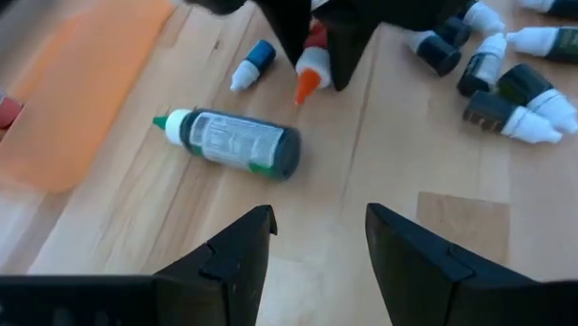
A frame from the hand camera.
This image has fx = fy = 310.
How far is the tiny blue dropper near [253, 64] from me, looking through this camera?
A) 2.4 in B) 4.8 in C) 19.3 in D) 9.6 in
D
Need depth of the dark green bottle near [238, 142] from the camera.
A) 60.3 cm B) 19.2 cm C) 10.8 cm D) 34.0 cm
B
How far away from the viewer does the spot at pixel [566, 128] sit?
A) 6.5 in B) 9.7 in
A
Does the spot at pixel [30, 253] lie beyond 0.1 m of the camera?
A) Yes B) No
A
